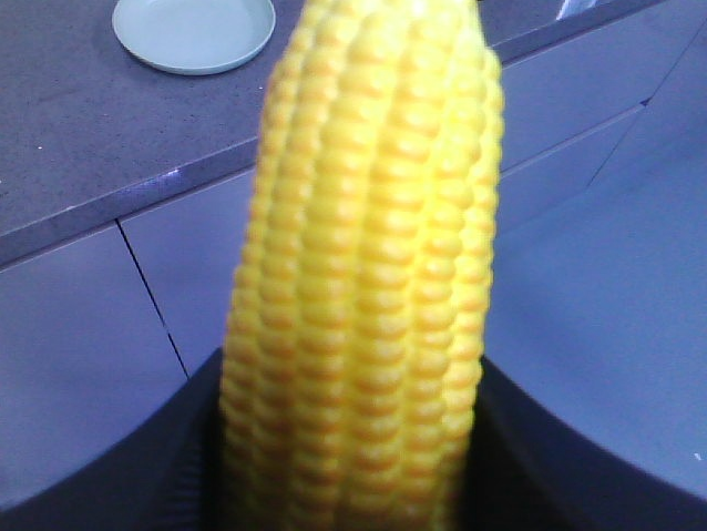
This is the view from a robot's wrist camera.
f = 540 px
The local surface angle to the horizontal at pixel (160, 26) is 3°.
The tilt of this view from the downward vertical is 31°.
